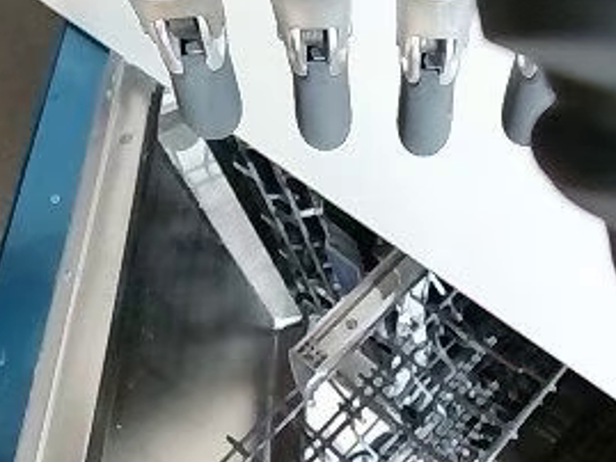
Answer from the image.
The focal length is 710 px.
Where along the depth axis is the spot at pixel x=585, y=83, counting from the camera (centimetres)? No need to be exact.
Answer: 6
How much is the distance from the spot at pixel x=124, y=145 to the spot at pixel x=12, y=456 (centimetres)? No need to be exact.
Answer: 23
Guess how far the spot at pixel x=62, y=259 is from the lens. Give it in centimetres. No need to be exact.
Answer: 47
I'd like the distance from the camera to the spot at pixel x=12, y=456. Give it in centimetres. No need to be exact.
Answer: 41
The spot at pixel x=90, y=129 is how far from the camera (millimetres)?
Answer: 557
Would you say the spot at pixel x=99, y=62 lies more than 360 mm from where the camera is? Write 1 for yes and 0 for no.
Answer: 1
